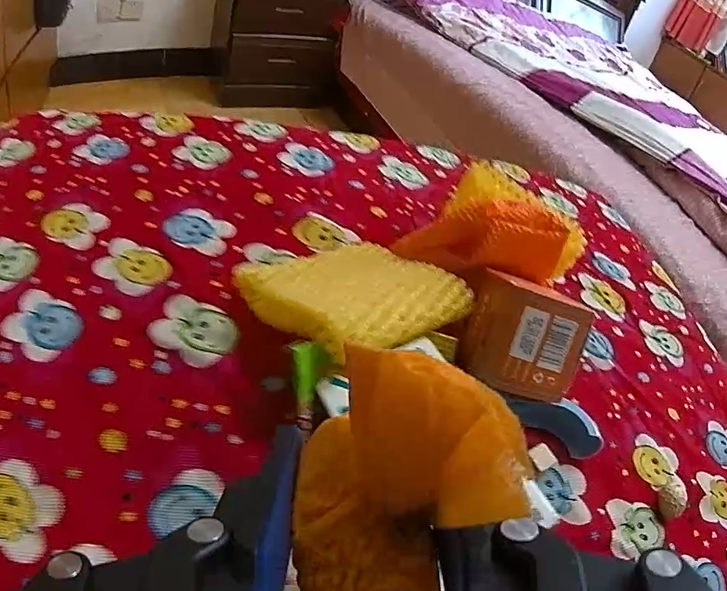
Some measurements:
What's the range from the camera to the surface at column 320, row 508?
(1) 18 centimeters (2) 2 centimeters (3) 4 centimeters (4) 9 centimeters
4
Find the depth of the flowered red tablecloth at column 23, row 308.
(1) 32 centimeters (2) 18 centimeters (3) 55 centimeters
2
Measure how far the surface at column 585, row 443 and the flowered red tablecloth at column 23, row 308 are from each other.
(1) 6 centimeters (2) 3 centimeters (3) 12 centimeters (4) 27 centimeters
4
